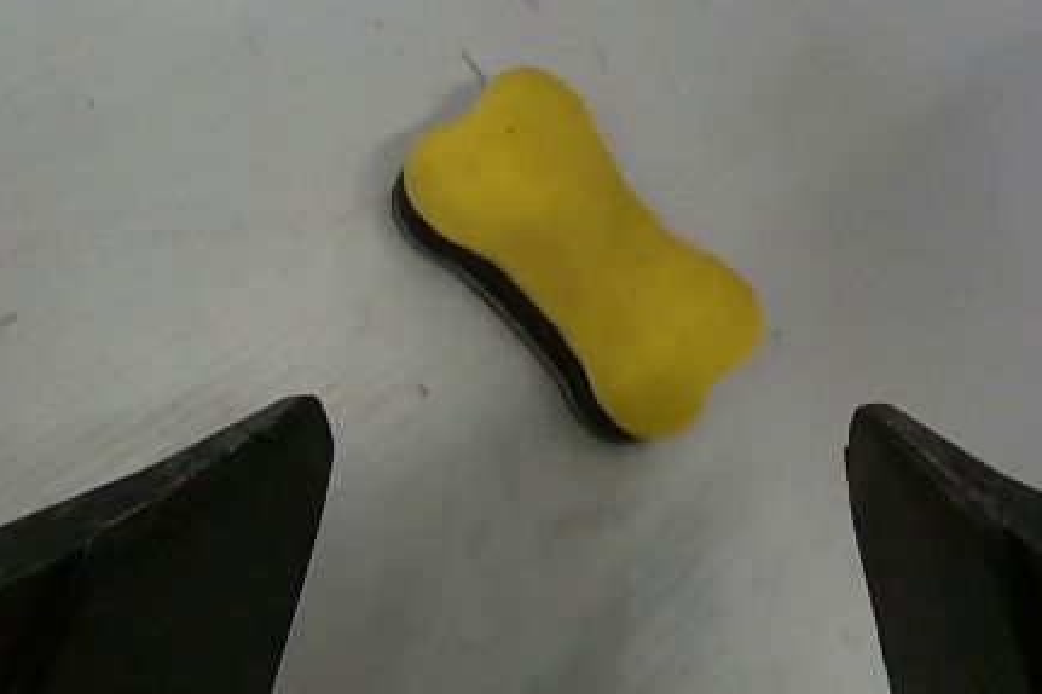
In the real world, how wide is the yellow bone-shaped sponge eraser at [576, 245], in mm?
35
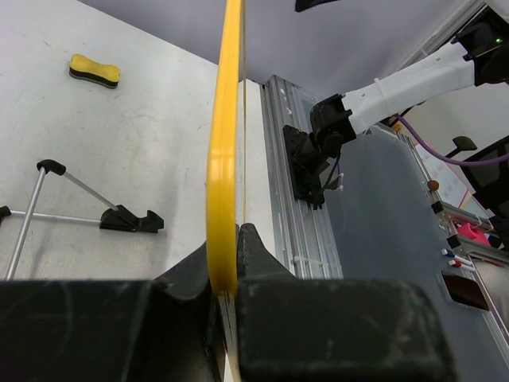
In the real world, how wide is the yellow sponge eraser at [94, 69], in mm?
33
